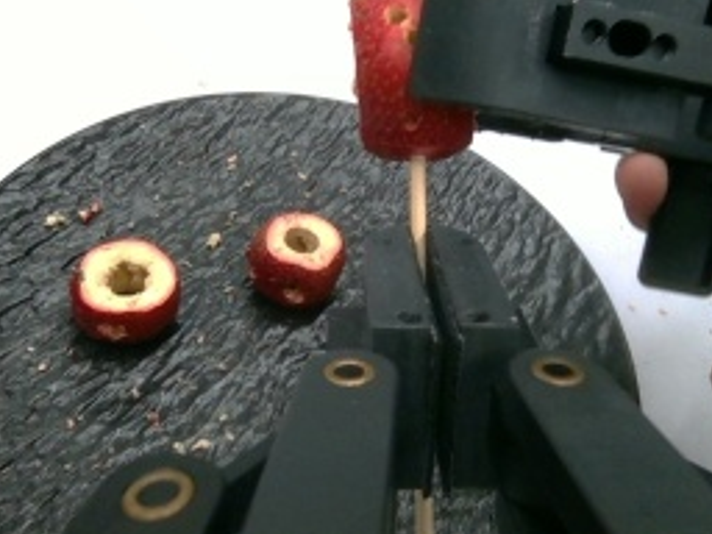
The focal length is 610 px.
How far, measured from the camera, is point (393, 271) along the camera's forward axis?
9.2 cm

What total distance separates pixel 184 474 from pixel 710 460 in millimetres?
198

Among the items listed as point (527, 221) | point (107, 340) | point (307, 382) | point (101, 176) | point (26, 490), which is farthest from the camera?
point (527, 221)

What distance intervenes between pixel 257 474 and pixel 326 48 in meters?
0.281

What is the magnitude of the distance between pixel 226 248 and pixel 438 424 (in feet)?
0.446

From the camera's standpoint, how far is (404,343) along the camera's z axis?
0.078 m

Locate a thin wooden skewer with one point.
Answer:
(415, 193)

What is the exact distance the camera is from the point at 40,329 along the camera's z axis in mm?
169

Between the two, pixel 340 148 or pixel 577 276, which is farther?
pixel 340 148

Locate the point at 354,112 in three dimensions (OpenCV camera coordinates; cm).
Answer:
(-0.1, -6.4, 24.7)

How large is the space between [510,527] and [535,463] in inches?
0.64

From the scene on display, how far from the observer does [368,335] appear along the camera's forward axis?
0.265 feet

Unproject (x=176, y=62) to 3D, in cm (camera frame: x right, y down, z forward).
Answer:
(-8.5, -9.7, 28.2)

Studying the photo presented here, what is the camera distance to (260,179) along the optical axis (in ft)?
0.740

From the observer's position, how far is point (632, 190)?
0.137m

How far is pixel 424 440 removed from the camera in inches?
3.18

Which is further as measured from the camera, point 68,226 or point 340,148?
point 340,148

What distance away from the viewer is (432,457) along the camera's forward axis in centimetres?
8.3
